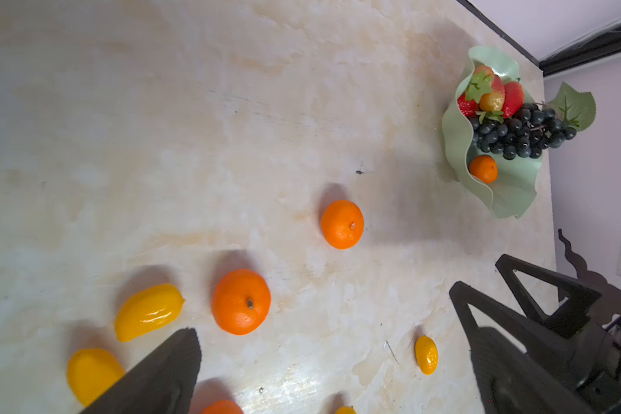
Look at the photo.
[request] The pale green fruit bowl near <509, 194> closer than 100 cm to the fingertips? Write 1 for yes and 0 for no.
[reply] 1
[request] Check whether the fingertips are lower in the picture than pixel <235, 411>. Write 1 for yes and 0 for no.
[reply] 0
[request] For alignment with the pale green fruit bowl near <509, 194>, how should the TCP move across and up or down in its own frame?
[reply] 26 cm to the right, then 12 cm down
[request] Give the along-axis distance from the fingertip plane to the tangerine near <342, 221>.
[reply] 16 cm
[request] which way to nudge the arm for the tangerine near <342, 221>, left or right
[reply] right
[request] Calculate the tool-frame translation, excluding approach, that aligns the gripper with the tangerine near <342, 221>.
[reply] 1 cm to the right, then 6 cm down
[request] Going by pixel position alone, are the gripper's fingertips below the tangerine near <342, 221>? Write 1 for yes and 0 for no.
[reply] 1
